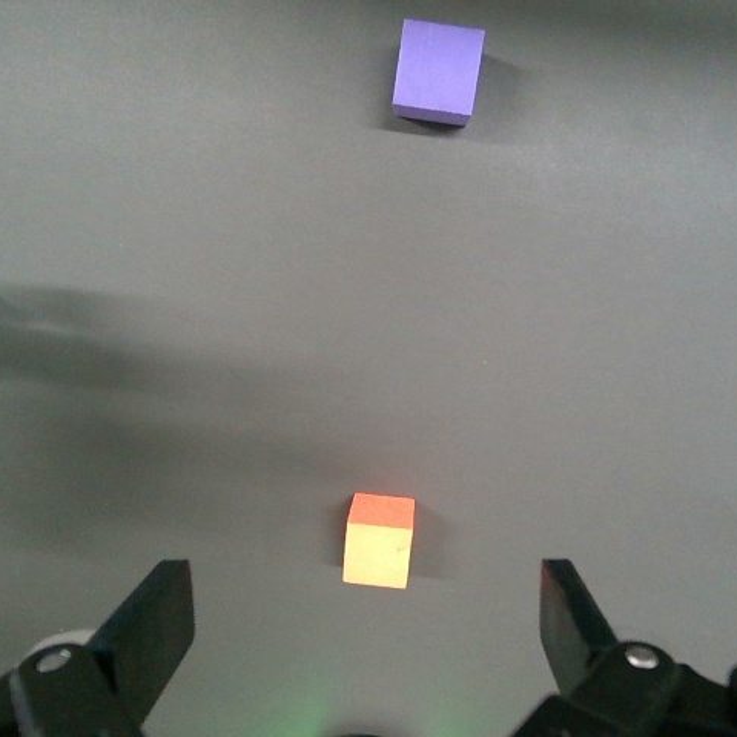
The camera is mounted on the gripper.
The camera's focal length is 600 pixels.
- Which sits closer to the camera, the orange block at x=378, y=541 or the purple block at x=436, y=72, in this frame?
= purple block
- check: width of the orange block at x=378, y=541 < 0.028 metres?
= No.
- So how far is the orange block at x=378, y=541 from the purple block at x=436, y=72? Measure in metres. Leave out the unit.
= 0.397
